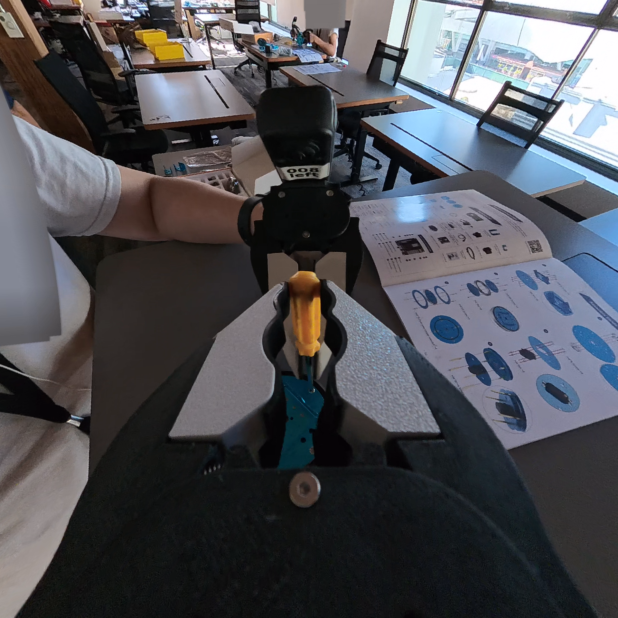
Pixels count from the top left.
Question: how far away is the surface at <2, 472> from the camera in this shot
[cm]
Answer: about 24.3 cm

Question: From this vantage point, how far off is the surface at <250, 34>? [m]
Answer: about 3.301 m

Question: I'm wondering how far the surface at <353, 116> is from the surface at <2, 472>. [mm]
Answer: about 2884 mm

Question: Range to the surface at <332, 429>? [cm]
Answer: about 22.8 cm

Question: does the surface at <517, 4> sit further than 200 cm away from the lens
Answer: yes

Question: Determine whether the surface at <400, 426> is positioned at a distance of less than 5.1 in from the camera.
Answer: yes

